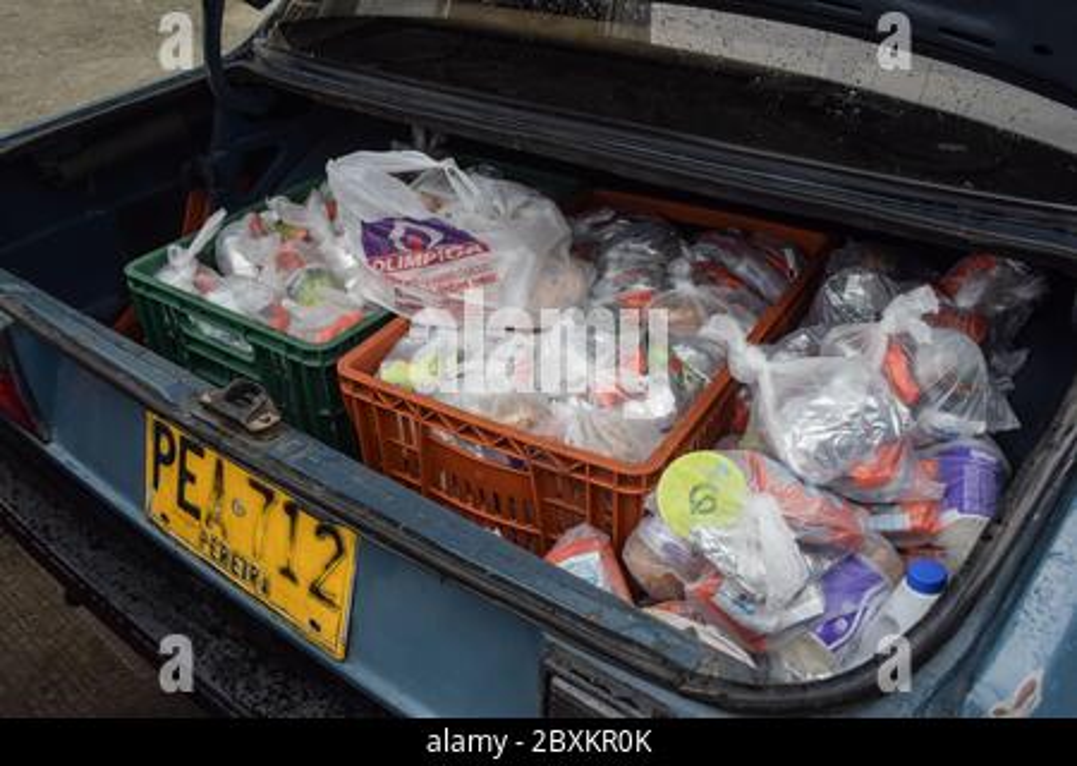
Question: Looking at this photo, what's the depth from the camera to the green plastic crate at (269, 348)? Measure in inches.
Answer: 82.3

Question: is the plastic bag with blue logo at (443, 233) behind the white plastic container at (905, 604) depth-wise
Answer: yes

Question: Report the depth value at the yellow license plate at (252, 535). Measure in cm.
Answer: 185.9

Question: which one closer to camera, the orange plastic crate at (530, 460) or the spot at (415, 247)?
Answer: orange plastic crate at (530, 460)

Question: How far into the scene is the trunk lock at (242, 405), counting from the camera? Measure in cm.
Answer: 181.8

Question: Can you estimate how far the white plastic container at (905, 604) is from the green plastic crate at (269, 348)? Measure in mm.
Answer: 894

